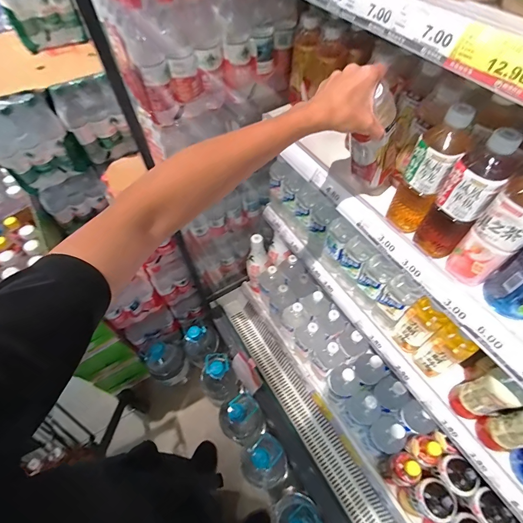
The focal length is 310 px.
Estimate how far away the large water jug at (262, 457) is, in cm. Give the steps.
Opposite edges: (245, 479), (282, 447)
Real size ≈ 18.2 cm
Apparent size = sqrt((282 - 245)^2 + (479 - 447)^2) = 49 px
Depth = focal length * real size / apparent size = 310 * 18.2 / 49 = 115.1 cm
